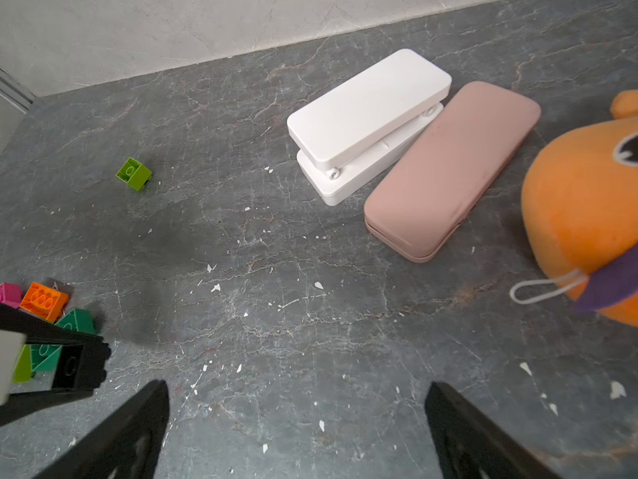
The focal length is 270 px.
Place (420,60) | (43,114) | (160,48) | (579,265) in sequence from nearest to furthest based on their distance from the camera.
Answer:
(579,265) → (420,60) → (160,48) → (43,114)

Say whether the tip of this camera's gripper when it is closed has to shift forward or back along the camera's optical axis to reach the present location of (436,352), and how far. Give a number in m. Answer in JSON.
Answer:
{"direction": "forward", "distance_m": 0.122}

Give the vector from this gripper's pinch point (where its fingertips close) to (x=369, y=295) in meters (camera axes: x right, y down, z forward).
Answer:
(0.049, -0.004, 0.148)

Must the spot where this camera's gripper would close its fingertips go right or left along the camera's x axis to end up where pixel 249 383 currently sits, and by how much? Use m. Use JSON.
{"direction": "left", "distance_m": 0.058}

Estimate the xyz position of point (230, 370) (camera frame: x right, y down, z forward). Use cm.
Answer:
(-8.4, 11.4, 24.5)

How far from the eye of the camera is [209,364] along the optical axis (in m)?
0.251

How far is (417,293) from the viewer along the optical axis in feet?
0.770

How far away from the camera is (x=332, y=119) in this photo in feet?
0.806

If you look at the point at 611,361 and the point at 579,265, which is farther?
the point at 611,361

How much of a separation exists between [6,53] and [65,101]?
13.1cm

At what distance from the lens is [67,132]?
18.57 inches

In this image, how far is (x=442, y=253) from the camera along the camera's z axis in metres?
0.242

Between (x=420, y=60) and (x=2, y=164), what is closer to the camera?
(x=420, y=60)

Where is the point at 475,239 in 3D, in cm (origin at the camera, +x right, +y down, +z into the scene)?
(13.4, 0.0, 24.0)

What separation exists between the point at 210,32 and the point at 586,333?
0.553 meters

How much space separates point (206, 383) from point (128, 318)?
0.414 feet

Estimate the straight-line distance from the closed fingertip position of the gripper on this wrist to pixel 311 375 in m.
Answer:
0.146

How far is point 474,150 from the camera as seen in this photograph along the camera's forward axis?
0.783 ft

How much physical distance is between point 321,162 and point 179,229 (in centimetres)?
20.4

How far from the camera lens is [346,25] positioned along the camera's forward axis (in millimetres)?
381

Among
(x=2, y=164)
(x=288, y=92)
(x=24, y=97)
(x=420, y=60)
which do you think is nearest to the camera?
(x=420, y=60)

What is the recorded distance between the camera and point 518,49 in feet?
1.005

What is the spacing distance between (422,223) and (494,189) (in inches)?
3.27

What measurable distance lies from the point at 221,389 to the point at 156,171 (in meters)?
0.294

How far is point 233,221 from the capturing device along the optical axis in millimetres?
308

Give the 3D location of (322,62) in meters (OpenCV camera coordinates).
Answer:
(0.003, -0.229, 0.375)

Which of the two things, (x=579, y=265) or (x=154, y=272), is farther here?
(x=154, y=272)
